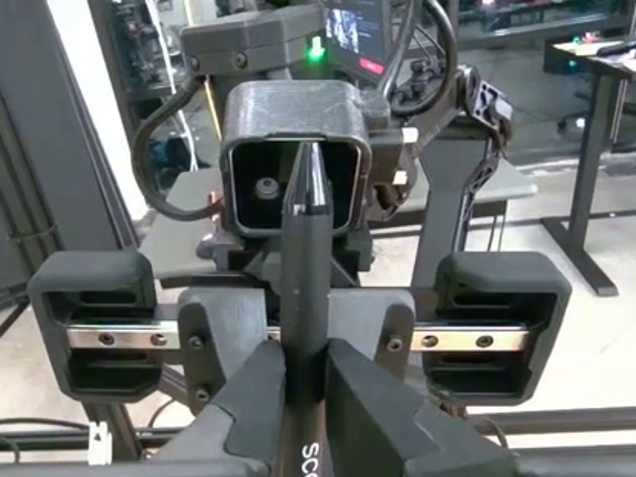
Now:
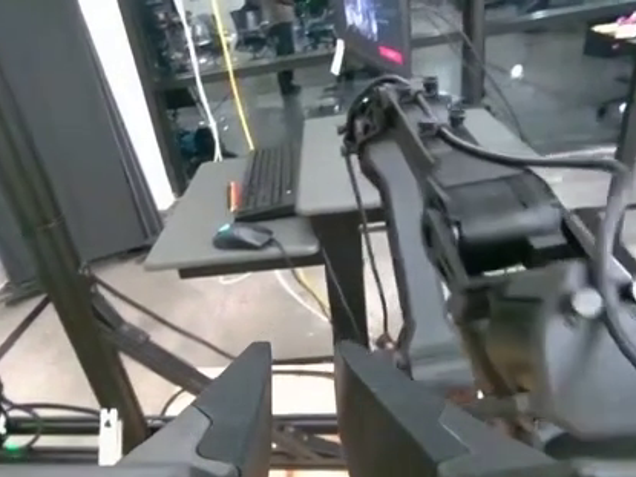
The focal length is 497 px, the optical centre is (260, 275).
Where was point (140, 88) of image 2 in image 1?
[113, 98]
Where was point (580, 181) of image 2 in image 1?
[547, 192]
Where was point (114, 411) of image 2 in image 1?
[103, 424]
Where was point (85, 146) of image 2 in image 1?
[57, 156]
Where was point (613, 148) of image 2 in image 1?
[574, 160]
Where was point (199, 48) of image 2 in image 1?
[171, 58]
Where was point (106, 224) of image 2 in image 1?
[79, 235]
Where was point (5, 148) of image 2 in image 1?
out of view
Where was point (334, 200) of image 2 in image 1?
hidden
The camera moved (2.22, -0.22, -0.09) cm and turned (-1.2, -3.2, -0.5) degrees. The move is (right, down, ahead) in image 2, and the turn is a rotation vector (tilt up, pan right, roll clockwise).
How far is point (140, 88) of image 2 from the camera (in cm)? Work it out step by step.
Same point in image 1: (113, 98)
Lens distortion: small
Corrected for the turn = (113, 98) rotated by (1.2, 3.2, 0.5) degrees = (143, 88)
Disparity in x = 143 - 140 = 3 px, too small to triangulate
Depth by eye ≈ 332.3 cm
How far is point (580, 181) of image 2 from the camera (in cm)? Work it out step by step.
Same point in image 1: (547, 192)
Lens distortion: small
Corrected for the turn = (547, 192) rotated by (1.2, 3.2, 0.5) degrees = (587, 181)
Disparity in x = 587 - 580 = 7 px, too small to triangulate
Depth by eye ≈ 290.7 cm
